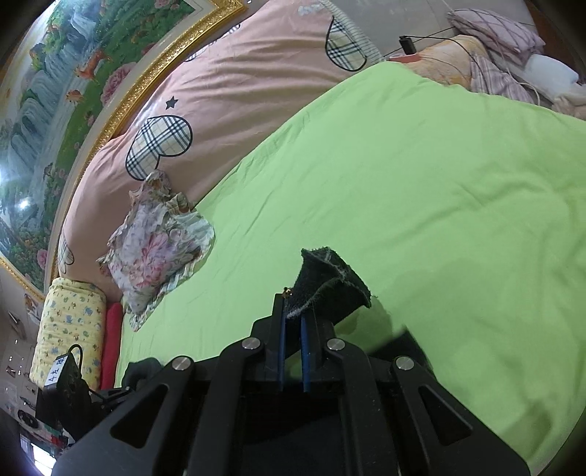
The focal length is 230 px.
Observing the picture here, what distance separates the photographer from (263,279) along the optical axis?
0.310 meters

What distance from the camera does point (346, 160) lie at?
12.74 inches

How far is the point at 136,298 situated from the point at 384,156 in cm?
69.4

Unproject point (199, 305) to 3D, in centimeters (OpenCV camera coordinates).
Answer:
(-17.7, 12.5, 39.6)

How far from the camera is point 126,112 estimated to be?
493 millimetres

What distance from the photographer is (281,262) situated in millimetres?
304

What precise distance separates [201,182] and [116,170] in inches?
10.21

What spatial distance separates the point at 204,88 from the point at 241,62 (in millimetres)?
114

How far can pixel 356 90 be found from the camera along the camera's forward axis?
411 millimetres

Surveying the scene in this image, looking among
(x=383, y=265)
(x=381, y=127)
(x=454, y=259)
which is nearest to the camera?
(x=454, y=259)

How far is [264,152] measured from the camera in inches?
19.37

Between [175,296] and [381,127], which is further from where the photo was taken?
[175,296]

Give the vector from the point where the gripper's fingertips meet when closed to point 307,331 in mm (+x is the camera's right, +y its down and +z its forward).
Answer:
(6, 2, -38)

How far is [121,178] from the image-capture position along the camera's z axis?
45.8 centimetres

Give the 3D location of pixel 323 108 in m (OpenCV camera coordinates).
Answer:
(0.074, -0.305, 0.447)

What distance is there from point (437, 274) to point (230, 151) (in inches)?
20.01

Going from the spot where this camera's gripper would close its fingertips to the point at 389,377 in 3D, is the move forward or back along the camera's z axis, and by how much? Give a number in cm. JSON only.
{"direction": "back", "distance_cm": 6.7}

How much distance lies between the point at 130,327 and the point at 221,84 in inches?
30.68

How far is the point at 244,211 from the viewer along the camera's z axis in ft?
1.470

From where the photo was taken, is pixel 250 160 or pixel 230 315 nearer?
pixel 230 315

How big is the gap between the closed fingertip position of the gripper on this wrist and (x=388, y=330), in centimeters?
9.5

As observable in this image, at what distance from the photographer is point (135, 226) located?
48.0cm

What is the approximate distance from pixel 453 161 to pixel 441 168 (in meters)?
0.020

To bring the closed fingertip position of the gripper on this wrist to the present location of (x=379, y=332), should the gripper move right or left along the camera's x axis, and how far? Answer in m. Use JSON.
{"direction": "right", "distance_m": 0.073}

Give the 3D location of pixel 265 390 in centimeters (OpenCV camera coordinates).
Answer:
(-0.8, 5.0, 6.3)

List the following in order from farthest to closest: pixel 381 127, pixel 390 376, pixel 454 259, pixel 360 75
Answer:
pixel 360 75 → pixel 381 127 → pixel 454 259 → pixel 390 376

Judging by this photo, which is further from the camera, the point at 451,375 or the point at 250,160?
the point at 250,160
